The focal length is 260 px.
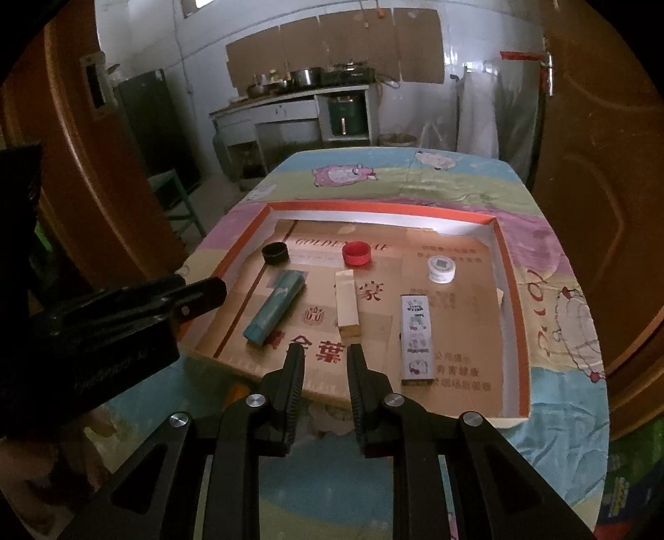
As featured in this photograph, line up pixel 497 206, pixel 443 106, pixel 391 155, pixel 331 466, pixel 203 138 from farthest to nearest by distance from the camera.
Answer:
pixel 203 138, pixel 443 106, pixel 391 155, pixel 497 206, pixel 331 466

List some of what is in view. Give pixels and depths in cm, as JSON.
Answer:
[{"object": "white printed box", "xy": [417, 337], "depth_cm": 18.8}, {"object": "red cap", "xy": [356, 254], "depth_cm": 26.4}, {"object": "black cap", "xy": [275, 252], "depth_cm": 28.7}, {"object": "gold box", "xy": [347, 302], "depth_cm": 21.4}, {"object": "teal tube", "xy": [275, 306], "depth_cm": 23.2}, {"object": "white cap", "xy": [441, 269], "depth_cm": 22.5}]

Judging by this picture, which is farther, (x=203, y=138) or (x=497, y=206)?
(x=203, y=138)

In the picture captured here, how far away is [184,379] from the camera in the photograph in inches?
8.12

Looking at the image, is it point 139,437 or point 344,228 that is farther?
point 344,228

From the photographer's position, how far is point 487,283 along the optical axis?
0.220 metres

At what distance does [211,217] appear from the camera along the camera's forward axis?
1.798 metres

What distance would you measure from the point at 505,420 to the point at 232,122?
82.42 inches

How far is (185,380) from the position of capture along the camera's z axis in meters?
0.205

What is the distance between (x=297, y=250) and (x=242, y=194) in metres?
1.942

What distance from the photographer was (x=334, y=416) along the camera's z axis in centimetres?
17.0

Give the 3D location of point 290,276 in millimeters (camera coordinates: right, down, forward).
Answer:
(-37, -9, 254)

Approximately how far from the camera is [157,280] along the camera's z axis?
15.2cm

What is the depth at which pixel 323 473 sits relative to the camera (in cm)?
14.2

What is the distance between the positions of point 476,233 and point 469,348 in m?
0.150

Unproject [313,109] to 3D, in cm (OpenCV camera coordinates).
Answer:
(-9.1, -110.8, 134.8)

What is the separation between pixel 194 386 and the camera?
0.658 ft

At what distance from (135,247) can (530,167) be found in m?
1.359
